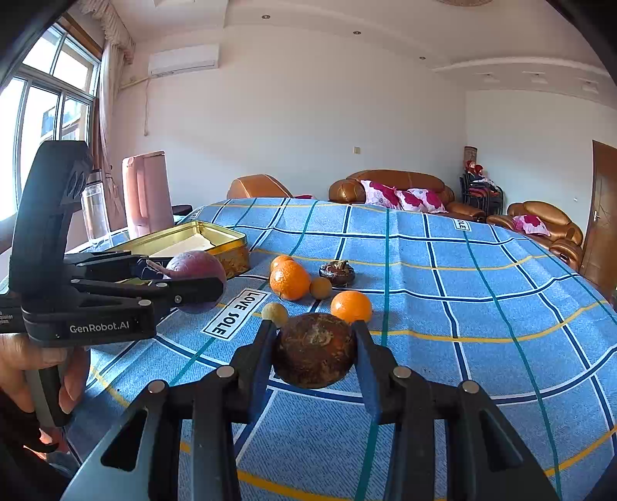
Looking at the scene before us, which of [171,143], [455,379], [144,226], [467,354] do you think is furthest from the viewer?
[171,143]

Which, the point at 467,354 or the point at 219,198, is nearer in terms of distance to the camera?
the point at 467,354

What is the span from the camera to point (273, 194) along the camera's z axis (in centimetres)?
142.1

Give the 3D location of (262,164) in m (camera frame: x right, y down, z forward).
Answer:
(-0.539, -1.127, 2.439)

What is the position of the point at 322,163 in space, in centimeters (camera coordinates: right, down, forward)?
(13.7, -122.1, 267.3)

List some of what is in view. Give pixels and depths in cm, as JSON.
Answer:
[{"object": "brown round fruit", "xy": [314, 350], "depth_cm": 9.8}]

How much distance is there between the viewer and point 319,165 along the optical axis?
105.14 inches

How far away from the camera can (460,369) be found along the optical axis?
0.525 feet

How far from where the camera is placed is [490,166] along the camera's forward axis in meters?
2.986

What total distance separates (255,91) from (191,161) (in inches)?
41.19

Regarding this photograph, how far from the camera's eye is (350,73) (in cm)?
226.6

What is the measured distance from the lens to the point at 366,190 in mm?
2475

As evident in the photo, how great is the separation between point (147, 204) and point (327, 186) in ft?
8.403

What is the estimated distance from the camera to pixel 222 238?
1.307 feet

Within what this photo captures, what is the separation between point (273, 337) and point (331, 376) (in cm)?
3.3

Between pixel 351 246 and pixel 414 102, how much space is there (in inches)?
143.92

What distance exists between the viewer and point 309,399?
0.493ft

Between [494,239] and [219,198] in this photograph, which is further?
[219,198]
